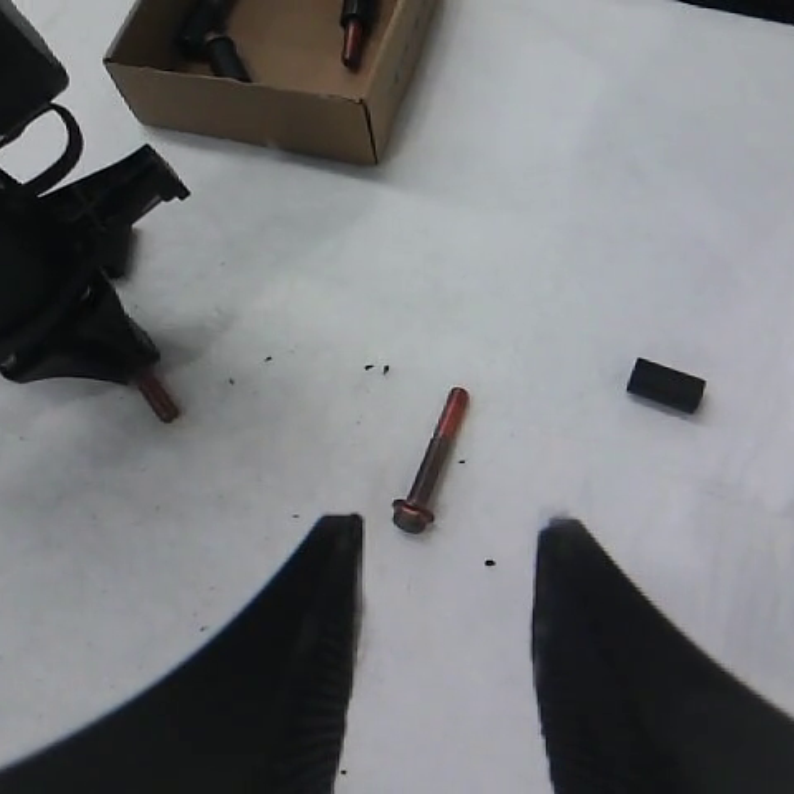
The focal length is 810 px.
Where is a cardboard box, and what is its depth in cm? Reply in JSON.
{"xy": [305, 106], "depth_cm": 42.9}
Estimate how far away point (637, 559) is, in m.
0.369
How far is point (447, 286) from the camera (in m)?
0.432
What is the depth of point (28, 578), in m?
0.377
